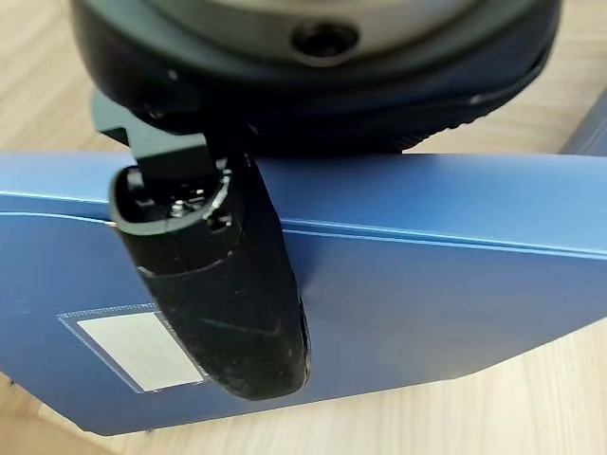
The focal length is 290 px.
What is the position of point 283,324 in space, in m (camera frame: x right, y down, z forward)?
(-0.005, 0.024, 0.078)

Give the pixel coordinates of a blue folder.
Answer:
(428,256)

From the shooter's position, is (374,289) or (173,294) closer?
(173,294)

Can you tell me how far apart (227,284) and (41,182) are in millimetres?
64

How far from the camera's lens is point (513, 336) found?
0.13m

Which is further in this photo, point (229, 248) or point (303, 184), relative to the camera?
point (303, 184)

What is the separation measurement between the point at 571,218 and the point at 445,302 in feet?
0.15

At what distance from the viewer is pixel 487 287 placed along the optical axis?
99mm

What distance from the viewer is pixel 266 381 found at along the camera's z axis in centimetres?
9.4

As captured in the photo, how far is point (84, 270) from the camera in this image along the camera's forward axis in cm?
9.6

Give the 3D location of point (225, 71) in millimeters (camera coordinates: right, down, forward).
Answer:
(-13, -28, 48)

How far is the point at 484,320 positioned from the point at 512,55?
0.335 feet

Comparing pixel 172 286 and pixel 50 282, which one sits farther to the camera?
pixel 50 282

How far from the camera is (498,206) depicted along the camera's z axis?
0.09 m

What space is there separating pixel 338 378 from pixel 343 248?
0.12 metres

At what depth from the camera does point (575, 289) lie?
99mm

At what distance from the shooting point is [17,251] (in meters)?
0.09

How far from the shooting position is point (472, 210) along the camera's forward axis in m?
0.09
